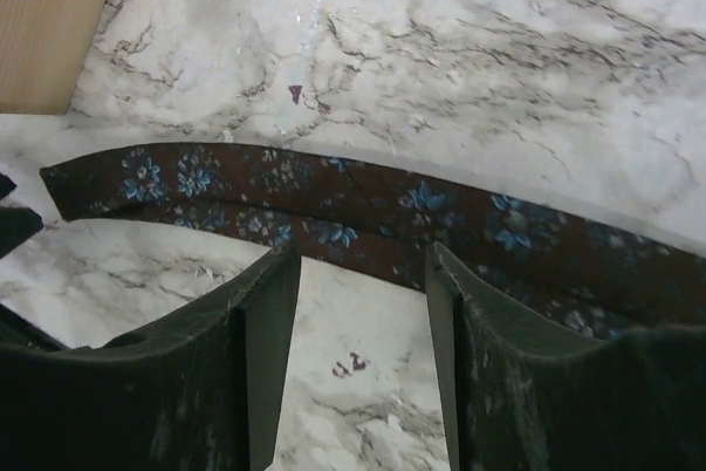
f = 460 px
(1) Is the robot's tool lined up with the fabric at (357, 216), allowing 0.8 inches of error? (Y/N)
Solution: N
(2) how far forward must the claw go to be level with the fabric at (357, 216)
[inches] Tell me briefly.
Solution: Close to 1.8 inches.
